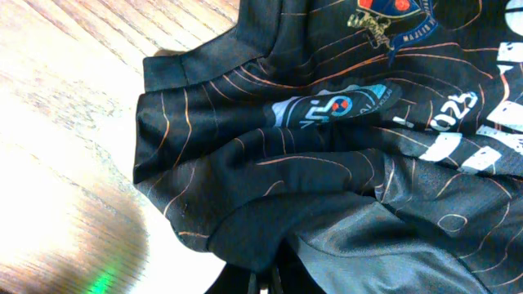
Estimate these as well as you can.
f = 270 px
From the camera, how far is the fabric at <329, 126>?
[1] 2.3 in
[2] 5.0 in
2
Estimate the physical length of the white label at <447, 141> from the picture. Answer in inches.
0.7 in
